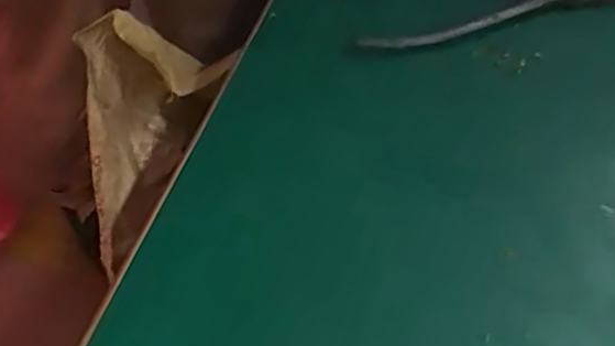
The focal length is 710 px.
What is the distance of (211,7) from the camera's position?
817mm

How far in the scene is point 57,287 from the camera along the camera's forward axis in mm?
1126

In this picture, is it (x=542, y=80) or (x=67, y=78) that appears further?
(x=67, y=78)

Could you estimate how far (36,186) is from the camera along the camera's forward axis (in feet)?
3.33

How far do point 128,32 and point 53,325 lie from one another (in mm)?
713

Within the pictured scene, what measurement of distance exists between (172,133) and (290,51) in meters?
0.34

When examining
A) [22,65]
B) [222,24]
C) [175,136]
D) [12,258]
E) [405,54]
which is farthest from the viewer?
[12,258]

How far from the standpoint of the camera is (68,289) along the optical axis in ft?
3.70

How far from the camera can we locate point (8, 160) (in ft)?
3.28

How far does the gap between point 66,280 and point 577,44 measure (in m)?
0.95

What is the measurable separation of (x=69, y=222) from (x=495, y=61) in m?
0.87

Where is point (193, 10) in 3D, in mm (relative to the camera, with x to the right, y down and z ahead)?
(-135, -191, 836)

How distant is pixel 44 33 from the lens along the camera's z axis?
0.70 m

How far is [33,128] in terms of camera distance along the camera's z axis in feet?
2.98

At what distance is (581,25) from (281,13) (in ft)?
0.48

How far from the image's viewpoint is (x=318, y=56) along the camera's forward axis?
34.2 cm

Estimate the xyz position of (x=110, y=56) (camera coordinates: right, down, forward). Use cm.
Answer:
(-17.1, -10.1, 61.5)

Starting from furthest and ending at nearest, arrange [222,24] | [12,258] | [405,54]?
[12,258] → [222,24] → [405,54]

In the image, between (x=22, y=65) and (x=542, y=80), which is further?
(x=22, y=65)

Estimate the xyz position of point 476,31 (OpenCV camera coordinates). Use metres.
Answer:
(0.080, -0.067, 0.343)

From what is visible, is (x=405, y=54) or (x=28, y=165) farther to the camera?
(x=28, y=165)

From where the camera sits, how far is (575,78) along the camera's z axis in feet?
1.13

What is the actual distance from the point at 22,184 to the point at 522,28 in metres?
0.86
